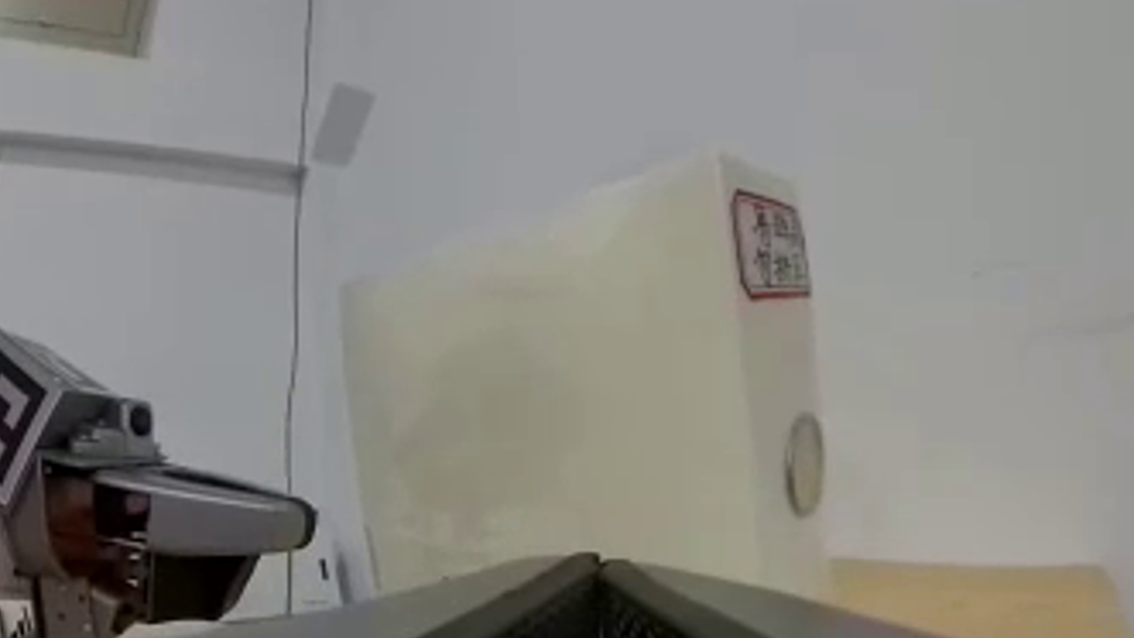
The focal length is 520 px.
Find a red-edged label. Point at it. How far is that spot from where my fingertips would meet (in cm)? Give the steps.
Where the fingertips would meet: pixel (561, 532), depth ≈ 10.7 cm
Red-edged label: pixel (772, 241), depth ≈ 13.4 cm
Forward = object depth - fingertip depth = 13.4 - 10.7 = 2.7 cm
Right of the fingertips ≈ 5.5 cm
Down from the fingertips ≈ -6.6 cm
Distance = sqrt(forward^2 + right^2 + down^2) = sqrt(2.7^2 + 5.5^2 + (-6.6)^2) = 9.0 cm
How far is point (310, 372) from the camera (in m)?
1.007
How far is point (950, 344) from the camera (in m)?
0.443
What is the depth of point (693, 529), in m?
0.125
